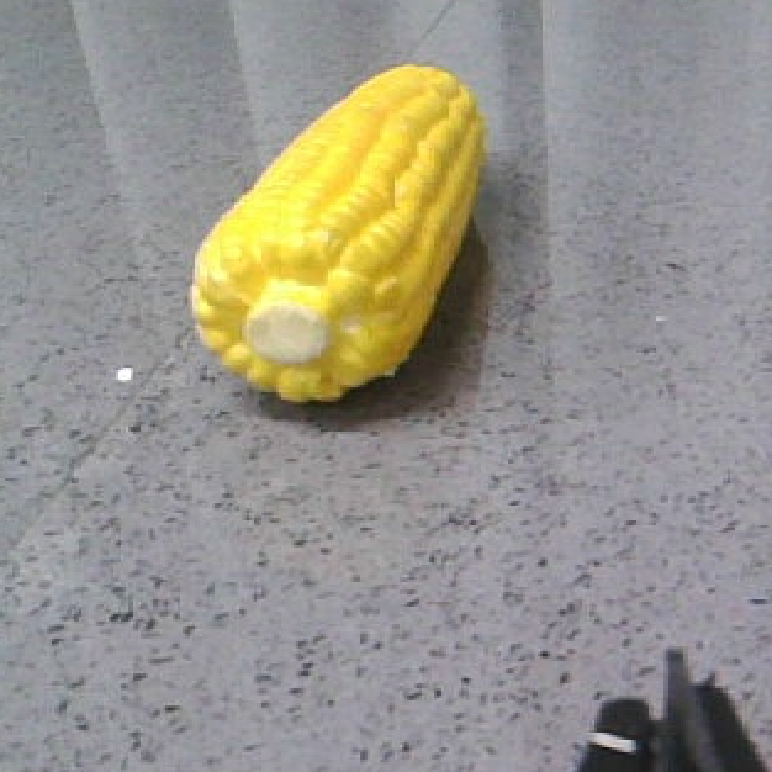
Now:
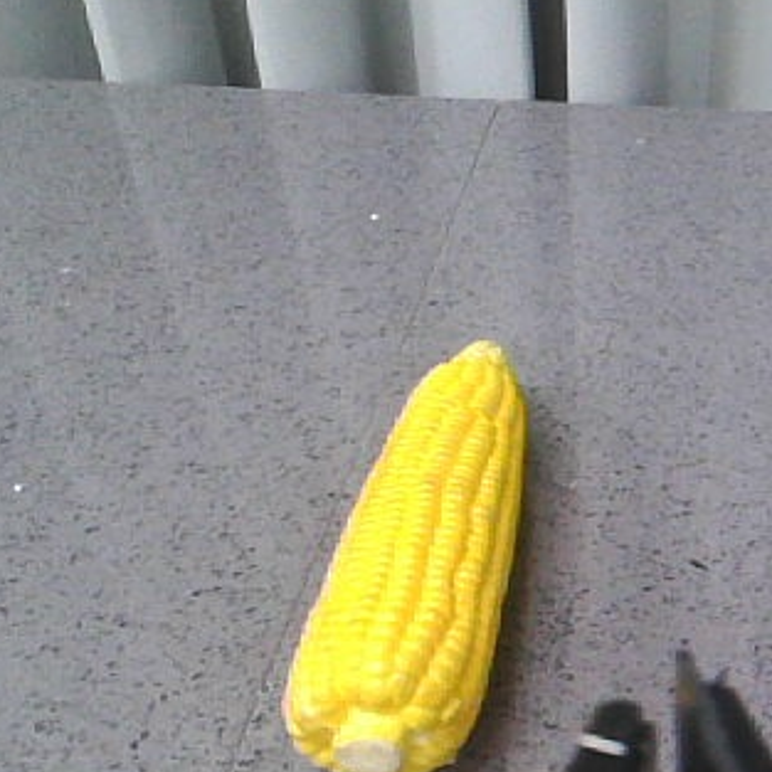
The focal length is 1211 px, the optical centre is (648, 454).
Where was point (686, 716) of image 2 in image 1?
on the gripper
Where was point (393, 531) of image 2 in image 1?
[327, 145]
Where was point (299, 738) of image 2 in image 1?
[208, 323]
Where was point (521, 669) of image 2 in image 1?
[473, 334]
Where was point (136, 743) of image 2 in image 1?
[23, 384]
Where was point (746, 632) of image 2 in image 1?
[730, 310]
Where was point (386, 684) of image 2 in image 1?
[308, 238]
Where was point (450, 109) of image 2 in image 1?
out of view
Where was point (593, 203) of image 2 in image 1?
[563, 43]
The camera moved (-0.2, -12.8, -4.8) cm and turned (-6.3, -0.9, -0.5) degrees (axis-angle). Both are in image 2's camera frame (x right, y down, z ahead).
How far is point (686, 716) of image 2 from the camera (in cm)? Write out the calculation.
In image 1: it moves with the camera, so can't triangulate
Estimated depth ≈ 11.1 cm
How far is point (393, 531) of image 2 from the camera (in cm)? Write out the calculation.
In image 1: (327, 145)
Lens distortion: small
Without the rotation = (327, 145) rotated by (6.3, 0.9, 0.5) degrees = (340, -3)
Shift in y = -3 - 531 = -534 px
Pixels from centre = -3 - 454 = -457 px
Depth = (focal length * move down - pixels from centre * move ahead) / shift = (1211 * (-12.8) - (-457) * (-4.8)) / (-534) = (-15500.8 - 2193.6) / (-534) = -17694.4 / (-534) = 33.1 cm
